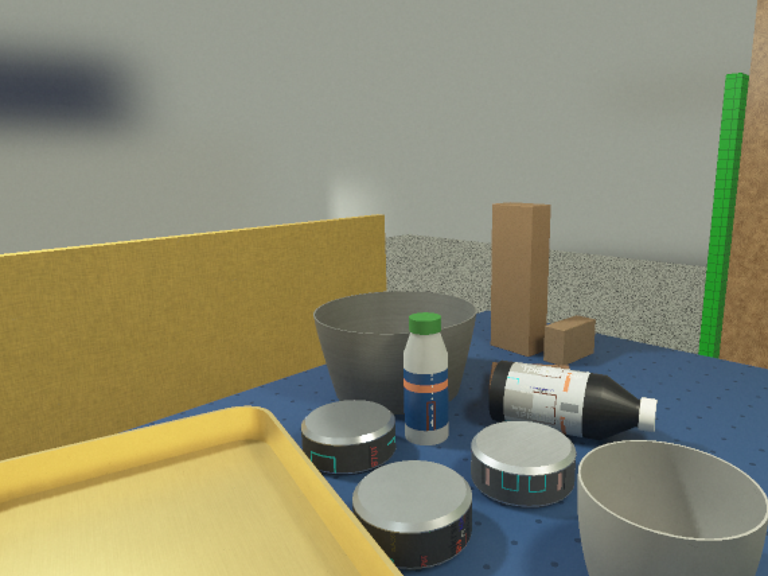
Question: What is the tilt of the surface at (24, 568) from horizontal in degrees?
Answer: Roughly 0 degrees

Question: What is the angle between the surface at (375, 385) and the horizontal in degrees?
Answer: Roughly 77 degrees

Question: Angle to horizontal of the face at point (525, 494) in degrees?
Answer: Roughly 90 degrees

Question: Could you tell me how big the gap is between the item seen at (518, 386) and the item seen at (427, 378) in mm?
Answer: Roughly 40 mm

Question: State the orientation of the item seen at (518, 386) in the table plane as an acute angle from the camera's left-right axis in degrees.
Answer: Roughly 29 degrees

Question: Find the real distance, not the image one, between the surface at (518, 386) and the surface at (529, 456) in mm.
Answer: Roughly 106 mm

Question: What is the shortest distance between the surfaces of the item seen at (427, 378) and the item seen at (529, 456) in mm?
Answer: Roughly 50 mm

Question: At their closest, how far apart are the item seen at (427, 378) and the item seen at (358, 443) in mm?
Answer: Roughly 14 mm

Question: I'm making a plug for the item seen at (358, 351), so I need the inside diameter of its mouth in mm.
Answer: Roughly 183 mm

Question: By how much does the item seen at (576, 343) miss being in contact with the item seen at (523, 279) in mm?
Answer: Roughly 22 mm

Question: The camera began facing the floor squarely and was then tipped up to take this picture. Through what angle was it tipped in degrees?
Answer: Roughly 77 degrees

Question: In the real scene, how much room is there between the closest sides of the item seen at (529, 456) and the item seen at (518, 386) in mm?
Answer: Roughly 29 mm

